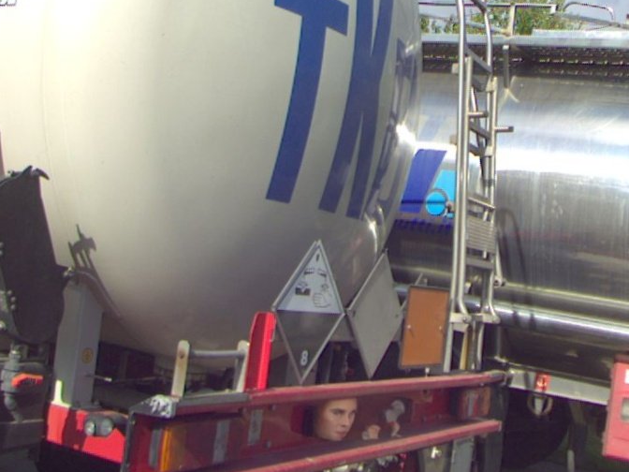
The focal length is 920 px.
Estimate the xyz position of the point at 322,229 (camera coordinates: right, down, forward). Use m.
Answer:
(0.03, -0.02, 3.19)

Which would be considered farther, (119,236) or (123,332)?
(123,332)

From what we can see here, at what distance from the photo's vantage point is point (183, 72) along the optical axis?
2693 millimetres

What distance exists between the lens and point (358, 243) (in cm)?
343

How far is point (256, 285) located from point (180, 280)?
29cm

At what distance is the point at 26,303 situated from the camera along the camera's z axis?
2565 mm

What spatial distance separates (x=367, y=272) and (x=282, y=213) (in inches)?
27.9

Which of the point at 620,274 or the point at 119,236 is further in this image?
the point at 620,274

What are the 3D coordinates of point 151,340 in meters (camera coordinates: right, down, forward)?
(-0.55, 0.34, 3.08)

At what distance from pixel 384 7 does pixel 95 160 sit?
118 centimetres

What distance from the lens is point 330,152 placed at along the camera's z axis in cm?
308

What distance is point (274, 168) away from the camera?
116 inches

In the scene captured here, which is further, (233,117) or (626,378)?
(626,378)

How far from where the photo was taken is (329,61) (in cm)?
303

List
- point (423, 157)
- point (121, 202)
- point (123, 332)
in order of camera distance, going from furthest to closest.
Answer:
point (423, 157)
point (123, 332)
point (121, 202)

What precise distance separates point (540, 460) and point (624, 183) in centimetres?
306

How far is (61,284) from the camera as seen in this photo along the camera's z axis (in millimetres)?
2629

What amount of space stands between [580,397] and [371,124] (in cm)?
365

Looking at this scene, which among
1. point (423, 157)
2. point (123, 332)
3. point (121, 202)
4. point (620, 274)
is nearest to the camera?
point (121, 202)

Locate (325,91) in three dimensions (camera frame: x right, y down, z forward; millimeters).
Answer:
(34, -451, 3013)

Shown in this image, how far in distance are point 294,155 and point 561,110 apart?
3.68 m

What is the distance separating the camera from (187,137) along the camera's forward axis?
108 inches

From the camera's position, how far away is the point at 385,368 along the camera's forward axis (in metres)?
3.09
